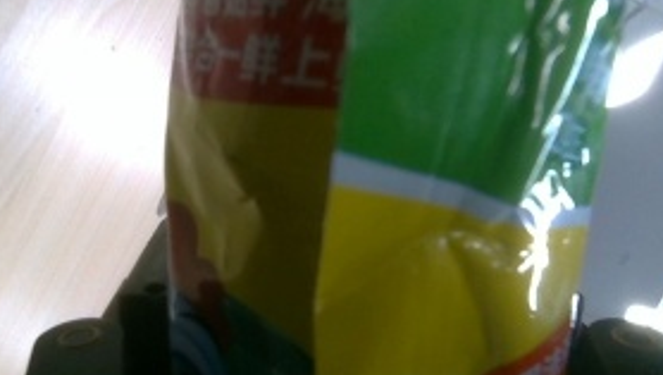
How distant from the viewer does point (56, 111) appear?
0.291 meters

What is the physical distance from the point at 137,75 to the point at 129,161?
9.8 cm

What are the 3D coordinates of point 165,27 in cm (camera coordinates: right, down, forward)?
(-12.1, -11.6, 37.0)

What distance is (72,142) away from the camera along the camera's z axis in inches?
12.92

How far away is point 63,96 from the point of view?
0.290 meters

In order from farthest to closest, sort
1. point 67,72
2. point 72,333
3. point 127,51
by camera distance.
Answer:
point 127,51
point 67,72
point 72,333

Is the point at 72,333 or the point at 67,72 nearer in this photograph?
the point at 72,333

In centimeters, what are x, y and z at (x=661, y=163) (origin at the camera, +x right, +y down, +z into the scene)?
(187.9, -13.1, 318.5)

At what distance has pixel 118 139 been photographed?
39.3 cm

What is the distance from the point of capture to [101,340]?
6.7cm

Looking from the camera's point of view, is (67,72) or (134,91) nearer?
(67,72)

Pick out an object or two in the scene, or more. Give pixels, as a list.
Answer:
- pouch (392, 211)

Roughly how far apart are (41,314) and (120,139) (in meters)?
0.174

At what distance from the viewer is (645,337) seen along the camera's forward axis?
2.95 inches

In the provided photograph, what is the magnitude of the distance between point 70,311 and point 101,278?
51 millimetres

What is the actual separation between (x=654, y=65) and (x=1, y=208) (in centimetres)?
384.3

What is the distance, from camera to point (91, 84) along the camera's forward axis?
1.029 ft

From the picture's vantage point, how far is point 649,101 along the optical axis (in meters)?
3.335
